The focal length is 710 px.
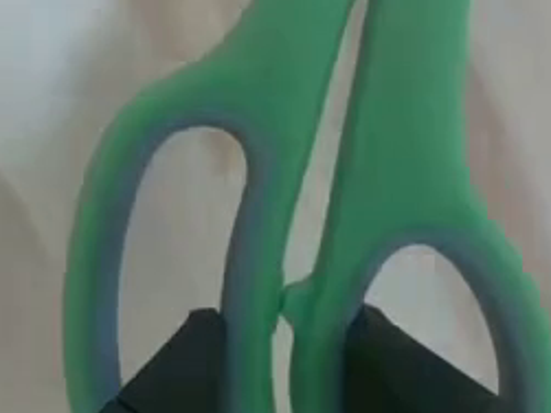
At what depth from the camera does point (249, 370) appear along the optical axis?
0.341 feet

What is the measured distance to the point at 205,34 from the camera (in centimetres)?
16.4

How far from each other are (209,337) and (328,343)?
1.7 centimetres

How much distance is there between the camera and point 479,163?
8.02 inches

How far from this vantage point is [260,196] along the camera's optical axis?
103mm

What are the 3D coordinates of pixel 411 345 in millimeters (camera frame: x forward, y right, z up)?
(93, 17, -18)

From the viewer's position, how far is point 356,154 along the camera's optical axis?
10.2 cm

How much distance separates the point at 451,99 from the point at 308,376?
44mm

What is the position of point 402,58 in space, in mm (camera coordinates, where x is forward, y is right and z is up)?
(100, 17, 20)

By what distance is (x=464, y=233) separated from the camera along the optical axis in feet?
0.345

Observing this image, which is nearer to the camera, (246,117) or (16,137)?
(246,117)

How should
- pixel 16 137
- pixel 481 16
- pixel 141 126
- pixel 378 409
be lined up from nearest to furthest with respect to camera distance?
pixel 378 409 < pixel 141 126 < pixel 16 137 < pixel 481 16

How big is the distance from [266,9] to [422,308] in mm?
116

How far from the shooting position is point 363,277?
104 mm

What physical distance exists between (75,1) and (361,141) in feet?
0.263

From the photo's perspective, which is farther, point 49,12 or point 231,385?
point 49,12

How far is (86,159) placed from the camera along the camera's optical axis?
151 mm
